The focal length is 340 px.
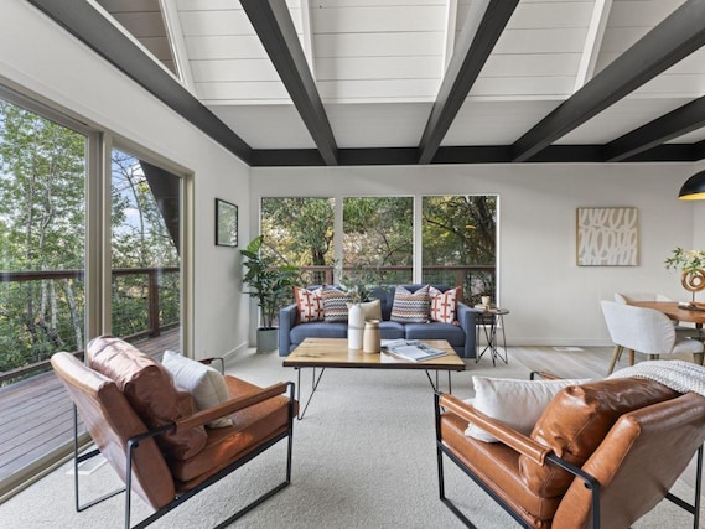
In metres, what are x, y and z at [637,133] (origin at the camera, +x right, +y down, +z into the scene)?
(3.36, -1.55, 3.83)

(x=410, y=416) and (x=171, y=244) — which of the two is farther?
(x=171, y=244)

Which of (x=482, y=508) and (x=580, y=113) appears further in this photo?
(x=580, y=113)

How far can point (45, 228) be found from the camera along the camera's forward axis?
2.04m

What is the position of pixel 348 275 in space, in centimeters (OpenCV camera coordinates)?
(-4, 16, 487)

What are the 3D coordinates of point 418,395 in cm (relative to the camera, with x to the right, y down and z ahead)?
(59, 117, 297)

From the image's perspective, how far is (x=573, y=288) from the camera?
15.1ft

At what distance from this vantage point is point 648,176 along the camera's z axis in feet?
14.8

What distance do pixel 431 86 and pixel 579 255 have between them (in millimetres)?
3289

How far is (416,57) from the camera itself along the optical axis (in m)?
2.80

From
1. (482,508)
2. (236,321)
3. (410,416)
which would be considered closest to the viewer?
(482,508)

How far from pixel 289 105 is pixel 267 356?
2.93 m

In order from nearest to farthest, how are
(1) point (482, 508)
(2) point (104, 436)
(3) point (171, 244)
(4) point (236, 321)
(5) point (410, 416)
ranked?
(2) point (104, 436) → (1) point (482, 508) → (5) point (410, 416) → (3) point (171, 244) → (4) point (236, 321)

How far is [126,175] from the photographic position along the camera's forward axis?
2.62 metres

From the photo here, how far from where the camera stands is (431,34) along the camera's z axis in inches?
104

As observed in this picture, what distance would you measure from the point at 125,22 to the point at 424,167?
352 cm

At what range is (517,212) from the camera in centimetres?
467

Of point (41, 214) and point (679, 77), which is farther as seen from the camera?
point (679, 77)

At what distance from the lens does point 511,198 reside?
4.68 metres

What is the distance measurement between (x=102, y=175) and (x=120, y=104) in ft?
1.73

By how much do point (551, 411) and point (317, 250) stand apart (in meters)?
4.18

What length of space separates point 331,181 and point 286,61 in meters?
2.63

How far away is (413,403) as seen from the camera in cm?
283
